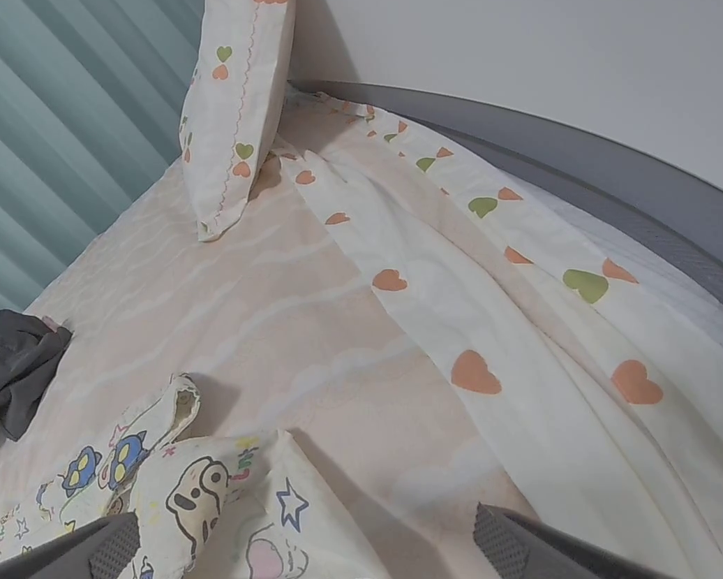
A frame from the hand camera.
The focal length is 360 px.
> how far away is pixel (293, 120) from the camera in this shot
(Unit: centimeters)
Depth: 65.9 centimeters.
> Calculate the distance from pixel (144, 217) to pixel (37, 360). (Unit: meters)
It comes to 0.379 meters.
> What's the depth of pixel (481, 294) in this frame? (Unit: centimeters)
About 19.4 centimeters.
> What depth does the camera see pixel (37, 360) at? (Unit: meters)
Maybe 0.382 meters.
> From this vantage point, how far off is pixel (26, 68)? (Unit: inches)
32.3 inches from the camera.
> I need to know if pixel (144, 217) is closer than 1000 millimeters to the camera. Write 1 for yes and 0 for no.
1
